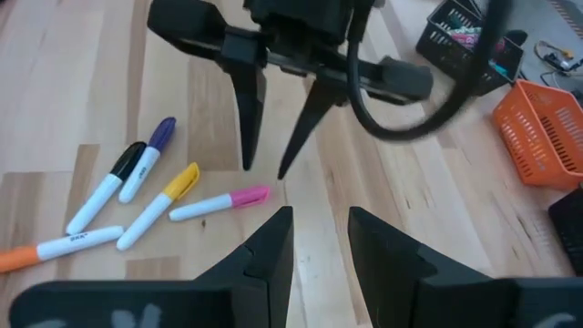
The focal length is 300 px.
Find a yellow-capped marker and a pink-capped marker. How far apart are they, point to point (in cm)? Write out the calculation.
Yellow-capped marker: at (183, 182), depth ≈ 24.9 cm
Pink-capped marker: at (251, 196), depth ≈ 26.4 cm
Offset across the image ≈ 5.7 cm
Depth offset = 26.4 − 24.9 = 1.5 cm
Total distance = √(offset across the image² + depth offset²) = √(5.7² + 1.5²) = 5.9 cm
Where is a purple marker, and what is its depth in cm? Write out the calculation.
Pixel: (162, 133)
Opposite edges: (123, 202), (171, 118)
Apparent size = √((171 − 123)² + (202 − 118)²) = 97 px
Physical size ≈ 8.6 cm
Distance from the camera = focal length × physical size ÷ apparent size = 300 × 8.6 ÷ 97 = 26.6 cm
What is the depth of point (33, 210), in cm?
21.5
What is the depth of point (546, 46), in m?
2.74
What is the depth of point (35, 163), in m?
0.23
